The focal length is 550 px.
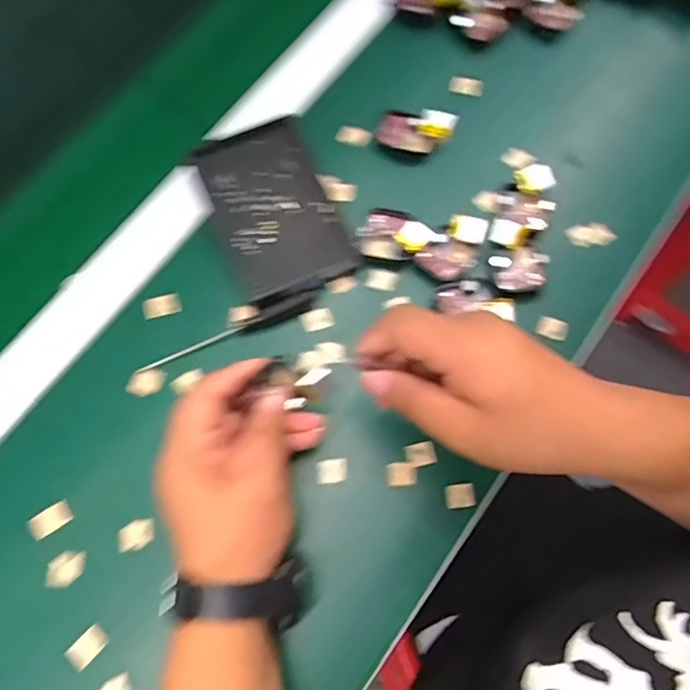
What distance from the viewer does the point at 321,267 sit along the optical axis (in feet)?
1.404

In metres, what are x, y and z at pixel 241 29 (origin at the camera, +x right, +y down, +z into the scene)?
(-0.176, -0.535, 0.975)

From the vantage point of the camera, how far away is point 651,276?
1.041 meters

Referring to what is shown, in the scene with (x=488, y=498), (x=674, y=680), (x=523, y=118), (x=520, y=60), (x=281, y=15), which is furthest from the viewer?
(x=281, y=15)

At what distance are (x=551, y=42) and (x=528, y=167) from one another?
0.479 feet

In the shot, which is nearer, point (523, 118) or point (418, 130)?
point (418, 130)

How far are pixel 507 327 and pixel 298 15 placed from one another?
2.707 feet

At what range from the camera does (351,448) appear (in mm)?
392

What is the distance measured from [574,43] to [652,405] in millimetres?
364

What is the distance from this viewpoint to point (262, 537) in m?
0.303

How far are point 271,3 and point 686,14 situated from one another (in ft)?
2.140

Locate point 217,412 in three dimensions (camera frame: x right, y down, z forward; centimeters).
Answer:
(-7.4, 4.0, 31.8)

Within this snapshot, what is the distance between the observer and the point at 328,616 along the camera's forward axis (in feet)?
1.210

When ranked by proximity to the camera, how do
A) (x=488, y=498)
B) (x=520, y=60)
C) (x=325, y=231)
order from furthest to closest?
(x=520, y=60), (x=325, y=231), (x=488, y=498)

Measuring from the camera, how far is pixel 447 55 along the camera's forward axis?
18.87 inches

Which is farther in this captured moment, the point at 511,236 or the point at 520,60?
the point at 520,60

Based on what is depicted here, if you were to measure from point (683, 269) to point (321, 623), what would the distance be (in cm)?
93.7

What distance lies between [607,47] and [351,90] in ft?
0.802

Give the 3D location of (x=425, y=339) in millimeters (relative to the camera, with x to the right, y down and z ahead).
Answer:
(42, -3, 286)

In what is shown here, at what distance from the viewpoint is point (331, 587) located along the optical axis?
37.6 cm

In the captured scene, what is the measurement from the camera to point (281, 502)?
316 mm

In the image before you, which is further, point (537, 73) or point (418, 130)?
point (537, 73)

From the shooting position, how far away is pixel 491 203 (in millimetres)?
436
